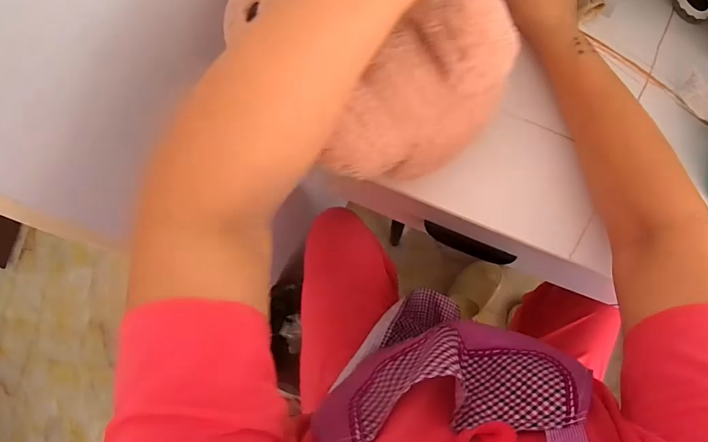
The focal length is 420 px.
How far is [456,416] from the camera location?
26.2 cm

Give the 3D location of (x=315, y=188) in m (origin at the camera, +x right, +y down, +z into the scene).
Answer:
(-0.076, -0.061, 0.813)

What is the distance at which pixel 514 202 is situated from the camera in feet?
1.062

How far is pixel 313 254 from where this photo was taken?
62.7cm

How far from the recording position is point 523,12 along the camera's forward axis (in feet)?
1.052

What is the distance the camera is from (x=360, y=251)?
0.617 meters

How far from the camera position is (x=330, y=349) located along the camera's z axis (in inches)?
21.18

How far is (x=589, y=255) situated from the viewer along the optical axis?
0.985 ft

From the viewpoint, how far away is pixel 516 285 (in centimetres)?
96.5

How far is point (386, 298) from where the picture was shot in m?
0.600

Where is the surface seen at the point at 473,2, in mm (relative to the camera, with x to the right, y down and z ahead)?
(68, -129, 216)

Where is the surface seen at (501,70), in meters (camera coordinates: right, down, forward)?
(0.093, -0.096, 0.242)
